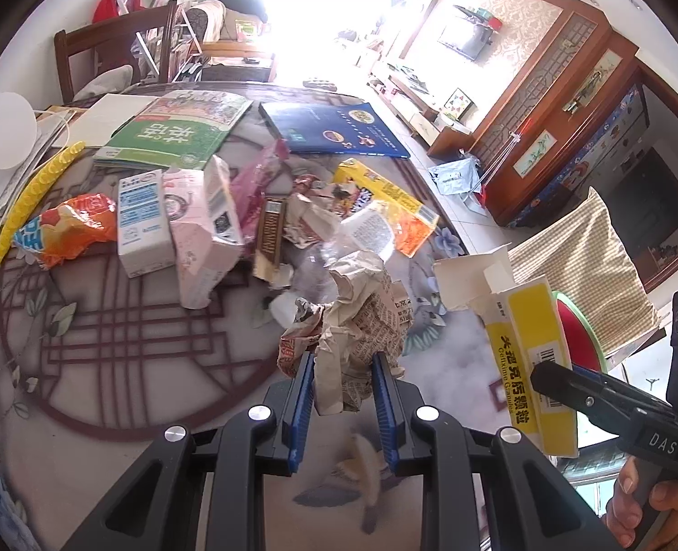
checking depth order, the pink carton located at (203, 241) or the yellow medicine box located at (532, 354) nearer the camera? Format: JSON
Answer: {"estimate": "yellow medicine box"}
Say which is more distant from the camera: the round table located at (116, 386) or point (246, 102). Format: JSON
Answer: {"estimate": "point (246, 102)"}
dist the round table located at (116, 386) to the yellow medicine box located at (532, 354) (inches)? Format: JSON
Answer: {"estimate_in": 11.5}
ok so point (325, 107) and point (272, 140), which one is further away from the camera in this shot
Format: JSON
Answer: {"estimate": "point (325, 107)"}
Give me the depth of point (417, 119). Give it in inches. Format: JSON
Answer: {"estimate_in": 94.5}
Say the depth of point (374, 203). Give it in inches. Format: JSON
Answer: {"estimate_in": 11.4}
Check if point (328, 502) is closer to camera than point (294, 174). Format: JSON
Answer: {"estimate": true}
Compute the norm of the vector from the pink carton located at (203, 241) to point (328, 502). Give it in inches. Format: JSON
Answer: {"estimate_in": 8.7}
